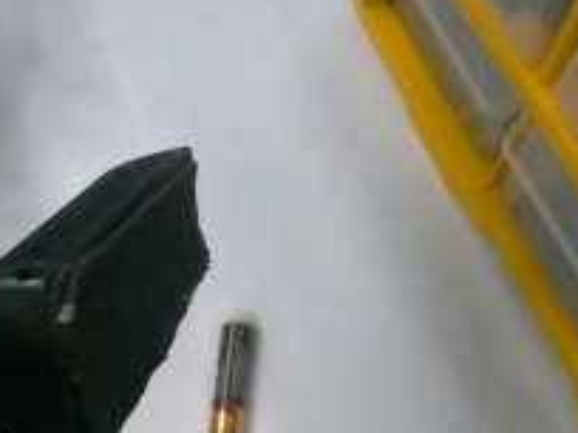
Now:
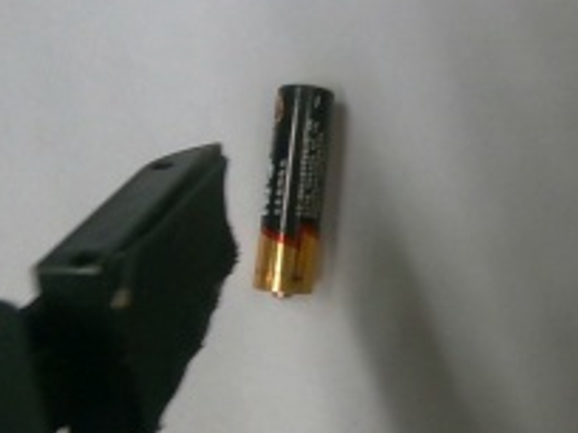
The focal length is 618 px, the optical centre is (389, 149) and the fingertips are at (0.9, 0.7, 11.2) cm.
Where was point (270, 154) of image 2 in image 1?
[217, 362]
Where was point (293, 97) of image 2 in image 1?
[229, 330]
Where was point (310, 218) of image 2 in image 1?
[239, 399]
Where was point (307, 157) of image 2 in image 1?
[237, 363]
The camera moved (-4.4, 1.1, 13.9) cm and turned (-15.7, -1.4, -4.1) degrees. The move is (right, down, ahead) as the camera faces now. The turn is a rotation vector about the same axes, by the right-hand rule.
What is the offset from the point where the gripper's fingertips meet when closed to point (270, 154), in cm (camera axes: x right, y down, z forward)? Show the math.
In image 1: (217, 362)
Lens distortion: small
Without the rotation = (217, 362) rotated by (15.7, 1.4, 4.1) degrees = (233, 173)
Parallax in x = 233 - 270 = -37 px
Pixels from centre = 233 - 389 = -156 px
Depth = (focal length × move right - pixels from centre × move ahead) / parallax = (618 × (-4.4) - (-156) × 13.9) / (-37) = (-2719.2 - (-2168.4)) / (-37) = -550.8 / (-37) = 14.9 cm
Right of the camera = (x - centre x) × depth / focal length = (270 - 389) × 14.9 / 618 = -2.9 cm
Down from the camera = (y - centre y) × depth / focal length = (154 - 149) × 14.9 / 618 = 0.1 cm
Offset = (right, down, depth) - fingertips = (-2.9, 0.1, 14.9) - (0.9, 0.7, 11.2) = (-3.8, -0.6, 3.7) cm
Between the fingers? no
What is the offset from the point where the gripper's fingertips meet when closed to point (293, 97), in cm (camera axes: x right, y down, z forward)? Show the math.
In image 1: (229, 330)
Lens distortion: small
Without the rotation = (229, 330) rotated by (15.7, 1.4, 4.1) degrees = (245, 145)
Parallax in x = 245 - 293 = -48 px
Pixels from centre = 245 - 389 = -144 px
Depth = (focal length × move right - pixels from centre × move ahead) / parallax = (618 × (-4.4) - (-144) × 13.9) / (-48) = (-2719.2 - (-2001.6)) / (-48) = -717.6 / (-48) = 15.0 cm
Right of the camera = (x - centre x) × depth / focal length = (293 - 389) × 15.0 / 618 = -2.3 cm
Down from the camera = (y - centre y) × depth / focal length = (97 - 149) × 15.0 / 618 = -1.3 cm
Offset = (right, down, depth) - fingertips = (-2.3, -1.3, 15.0) - (0.9, 0.7, 11.2) = (-3.2, -2.0, 3.8) cm
Between the fingers? no
